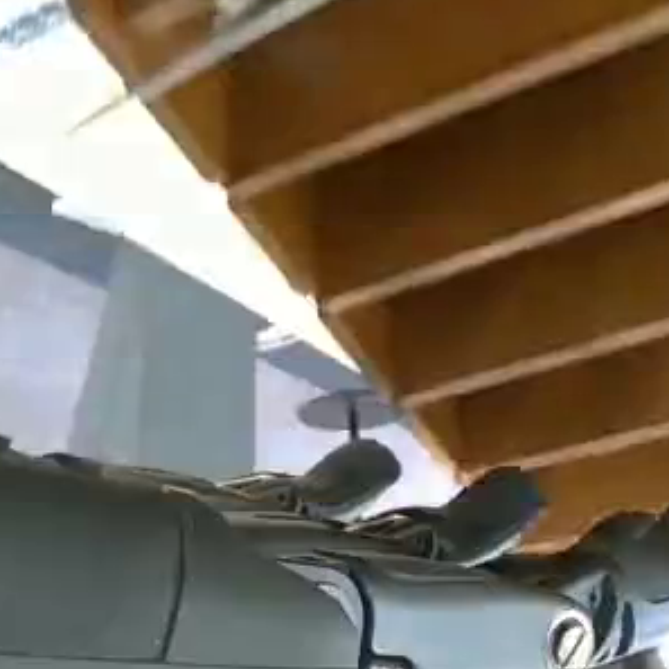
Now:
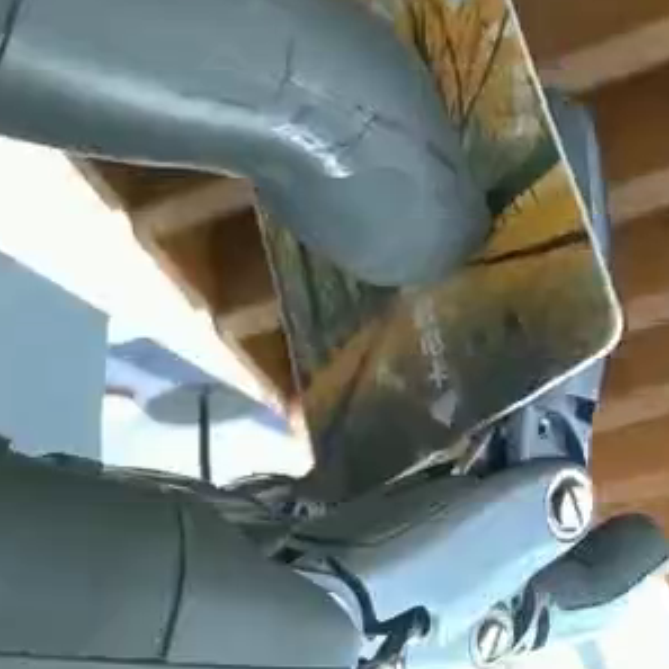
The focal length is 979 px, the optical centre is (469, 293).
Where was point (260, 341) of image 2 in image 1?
[372, 319]
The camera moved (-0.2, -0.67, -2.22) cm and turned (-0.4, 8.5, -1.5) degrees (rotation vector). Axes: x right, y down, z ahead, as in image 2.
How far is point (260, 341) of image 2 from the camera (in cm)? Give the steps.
In image 1: (372, 319)
Lens distortion: small
With the camera's turn undone = (372, 319) rotated by (0.4, -8.5, 1.5) degrees = (221, 308)
Shift in x = 221 - 260 = -39 px
Pixels from centre = 221 - 469 = -248 px
Depth = (focal length · move right - pixels from centre · move ahead) / shift = (979 · (-0.2) - (-248) · (-2.22)) / (-39) = (-195.8 - 550.56) / (-39) = -746.36 / (-39) = 19.1 cm
